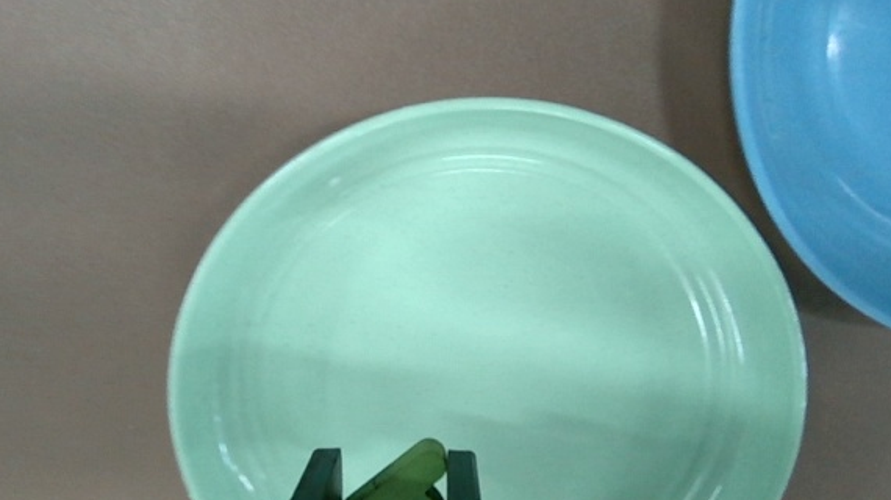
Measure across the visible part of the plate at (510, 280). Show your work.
Actual size: about 18.5 cm
Edges: (187, 296), (803, 368)
Size in the image = sqrt((803 - 187)^2 + (368 - 296)^2) = 620 px
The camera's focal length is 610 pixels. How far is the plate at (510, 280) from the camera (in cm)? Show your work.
Distance = focal length * actual size / size in the image = 610 * 18.5 / 620 = 18.2 cm
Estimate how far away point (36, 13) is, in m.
0.189
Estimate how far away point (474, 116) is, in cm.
16.7
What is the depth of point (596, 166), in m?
0.179
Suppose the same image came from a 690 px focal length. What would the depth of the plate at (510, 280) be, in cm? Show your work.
Distance = focal length * actual size / size in the image = 690 * 18.5 / 620 = 20.6 cm
